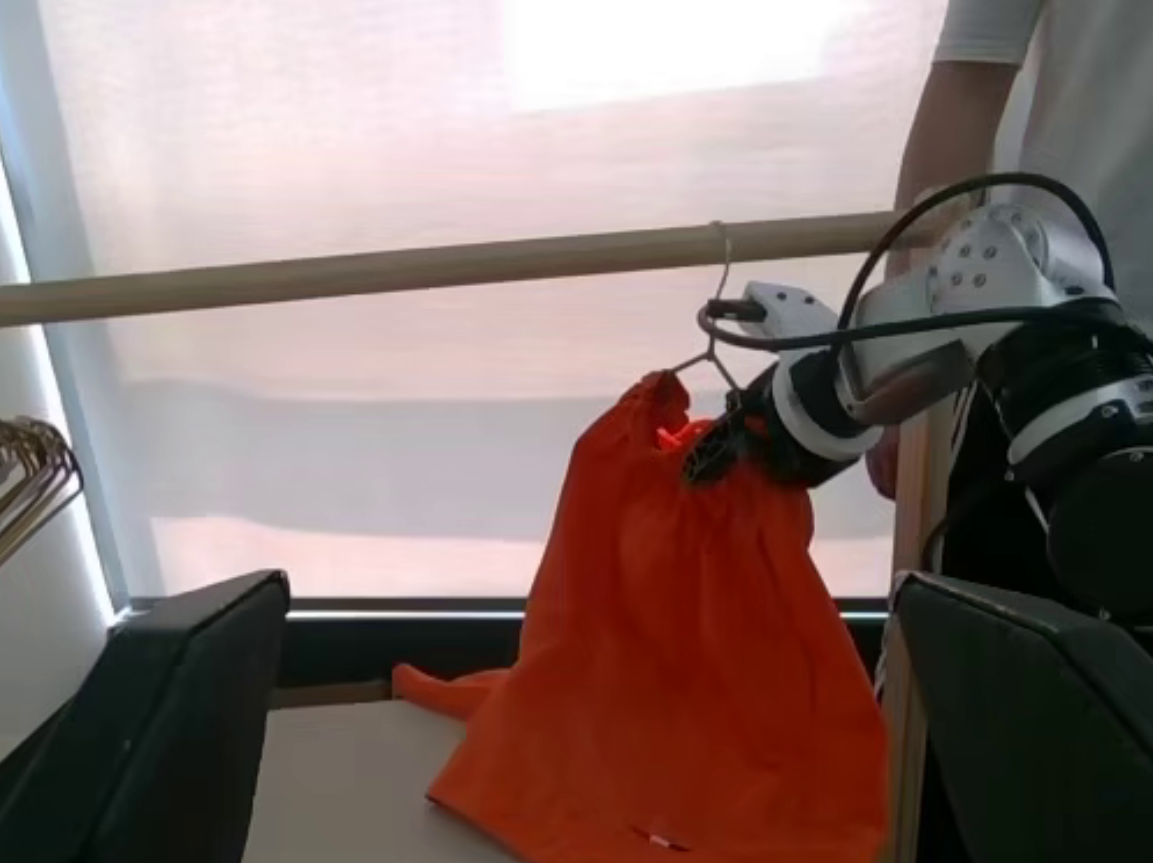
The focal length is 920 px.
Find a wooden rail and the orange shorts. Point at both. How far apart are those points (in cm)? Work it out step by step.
Wooden rail: at (339, 272), depth: about 59.6 cm
Orange shorts: at (690, 671), depth: about 56.8 cm
Difference across the image: about 34.1 cm
Depth difference = 59.6 - 56.8 = 2.8 cm
Total distance = sqrt(difference across the image^2 + depth difference^2) = sqrt(34.1^2 + 2.8^2) = 34.2 cm
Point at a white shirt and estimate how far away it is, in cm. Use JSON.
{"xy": [1107, 91], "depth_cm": 61.1}
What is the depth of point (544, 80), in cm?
107.3
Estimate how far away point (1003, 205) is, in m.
0.382
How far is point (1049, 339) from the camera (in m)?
0.353
